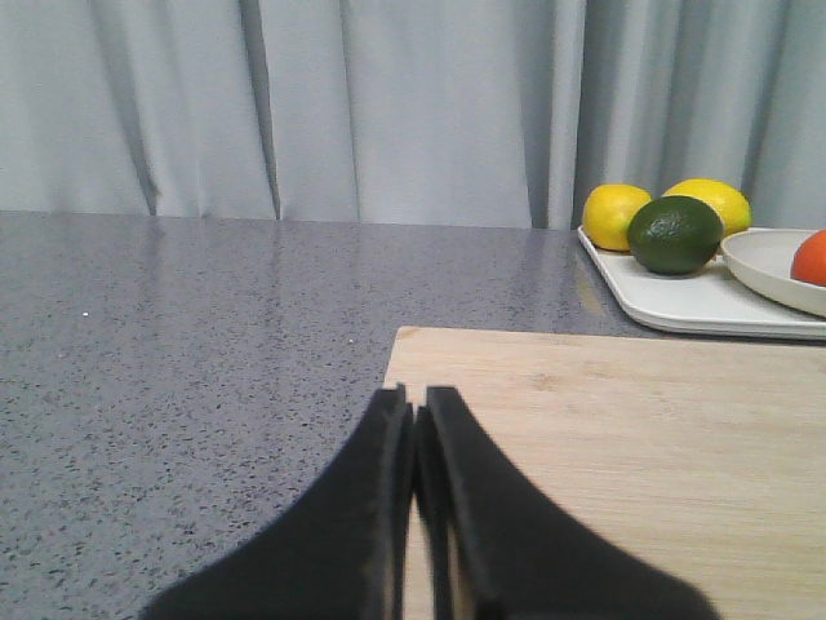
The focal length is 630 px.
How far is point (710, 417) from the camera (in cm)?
29.5
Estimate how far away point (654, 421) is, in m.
0.290
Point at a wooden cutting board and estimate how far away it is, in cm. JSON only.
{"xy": [680, 446], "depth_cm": 27.3}
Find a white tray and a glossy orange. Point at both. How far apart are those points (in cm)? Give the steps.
White tray: pixel (706, 302), depth ≈ 47.4 cm
Glossy orange: pixel (804, 265), depth ≈ 44.7 cm
Offset across the image ≈ 6.2 cm
Depth offset = 47.4 - 44.7 = 2.7 cm
Straight-line distance = √(offset across the image² + depth offset²) = √(6.2² + 2.7²) = 6.8 cm
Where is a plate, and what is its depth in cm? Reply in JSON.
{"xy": [772, 251], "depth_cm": 56.5}
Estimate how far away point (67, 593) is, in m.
0.208
